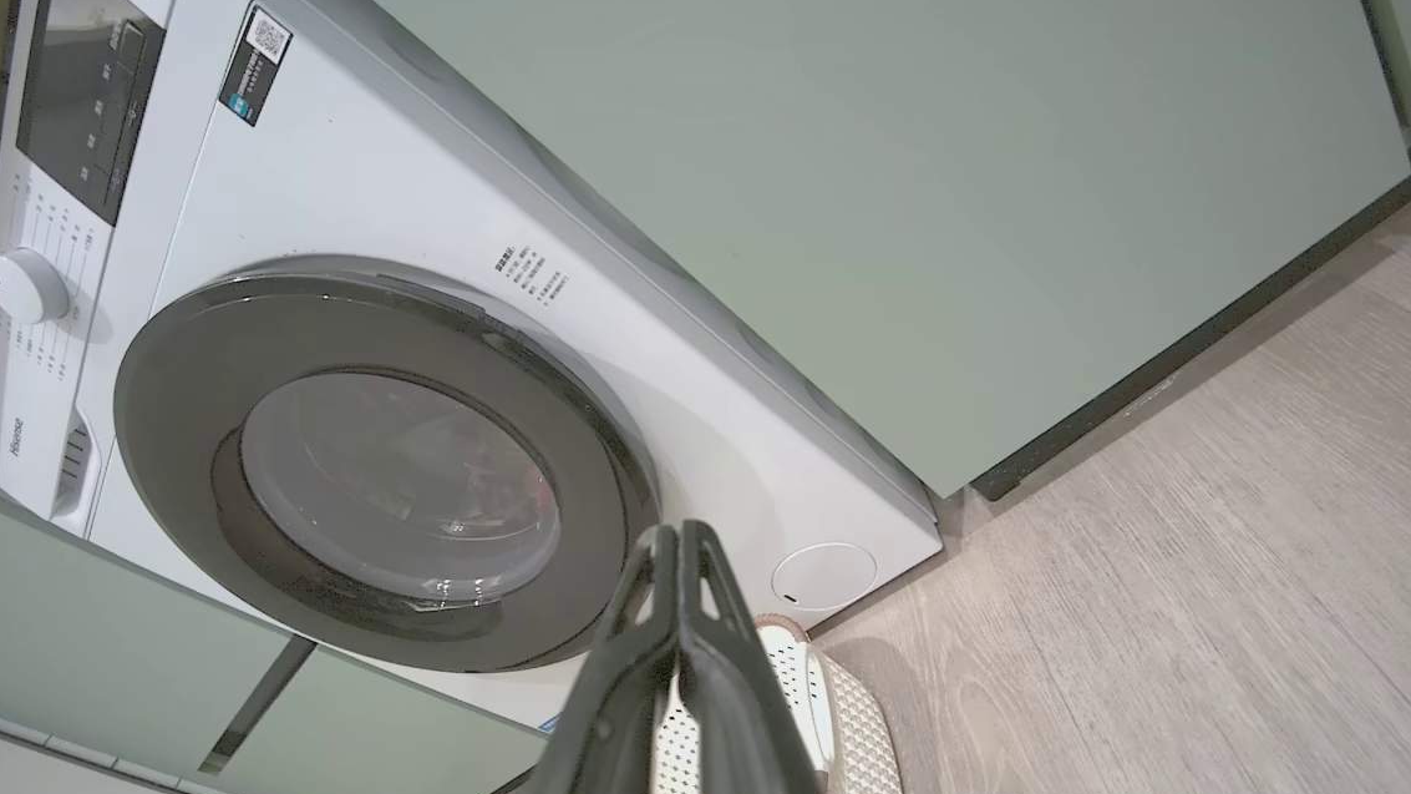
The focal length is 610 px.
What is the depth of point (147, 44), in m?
0.370
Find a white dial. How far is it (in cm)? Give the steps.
Position in the image: (24, 282)
Endpoints: (14, 249), (37, 322)
Size in the image = sqrt((37 - 14)^2 + (322 - 249)^2) = 77 px
Physical size: about 5.8 cm
Distance from the camera = focal length * physical size / size in the image = 610 * 5.8 / 77 = 45.9 cm
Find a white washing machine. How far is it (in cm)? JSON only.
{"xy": [361, 378], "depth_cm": 50.5}
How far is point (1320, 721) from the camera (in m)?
0.363
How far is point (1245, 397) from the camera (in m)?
0.505
